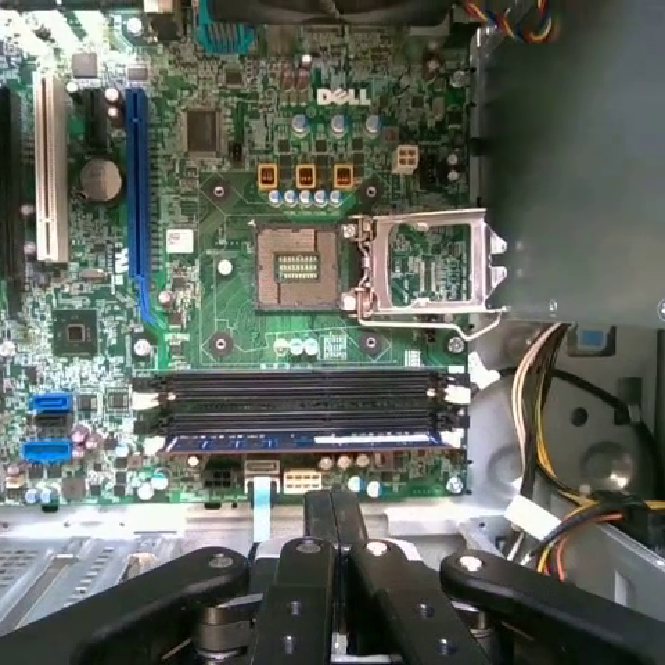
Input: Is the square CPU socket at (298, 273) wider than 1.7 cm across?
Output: yes
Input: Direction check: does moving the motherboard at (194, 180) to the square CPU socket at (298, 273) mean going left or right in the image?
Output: right
